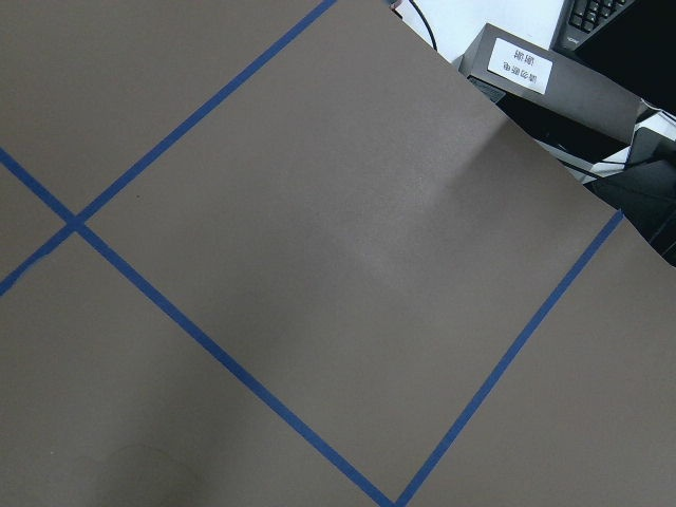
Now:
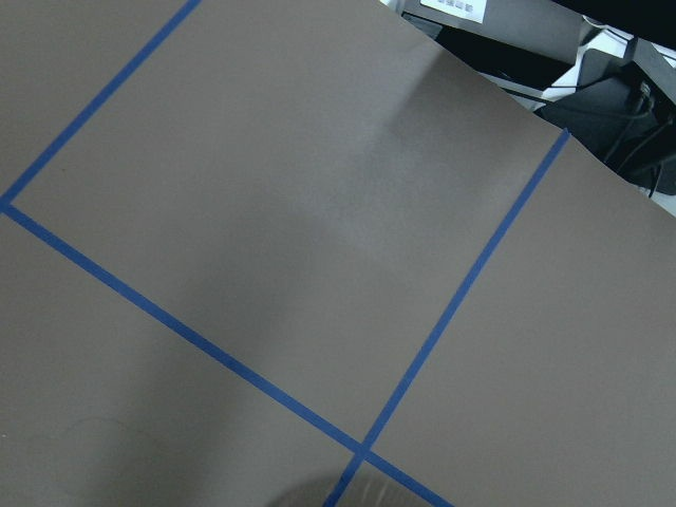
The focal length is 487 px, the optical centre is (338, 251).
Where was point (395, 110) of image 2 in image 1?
[458, 173]
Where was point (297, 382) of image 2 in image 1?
[337, 431]
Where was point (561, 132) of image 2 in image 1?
[615, 212]
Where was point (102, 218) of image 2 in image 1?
[169, 247]
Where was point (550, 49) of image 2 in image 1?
[609, 127]
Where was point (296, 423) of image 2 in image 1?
[332, 472]
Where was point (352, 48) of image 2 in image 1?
[422, 108]
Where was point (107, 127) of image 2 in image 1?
[183, 159]
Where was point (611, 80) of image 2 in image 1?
[661, 162]
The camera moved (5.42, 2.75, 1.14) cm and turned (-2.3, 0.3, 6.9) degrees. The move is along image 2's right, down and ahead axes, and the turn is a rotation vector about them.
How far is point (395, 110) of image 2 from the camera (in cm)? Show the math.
Match in image 1: (458, 173)
Lens distortion: small
Without the rotation = (458, 173) rotated by (2.3, -0.3, -6.9) degrees = (445, 139)
Disparity in x = 445 - 395 = 50 px
Pixels from centre = 445 - 338 = 107 px
Depth = (focal length × move right - pixels from centre × move ahead) / disparity = (487 × 5.42 - 107 × 1.14) / 50 = (2639.54 - 121.98) / 50 = 2517.56 / 50 = 50.4 cm
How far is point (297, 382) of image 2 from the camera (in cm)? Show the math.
Match in image 1: (337, 431)
Lens distortion: small
Without the rotation = (337, 431) rotated by (2.3, -0.3, -6.9) degrees = (355, 408)
Disparity in x = 355 - 297 = 58 px
Pixels from centre = 355 - 338 = 17 px
Depth = (focal length × move right - pixels from centre × move ahead) / disparity = (487 × 5.42 - 17 × 1.14) / 58 = (2639.54 - 19.38) / 58 = 2620.16 / 58 = 45.2 cm
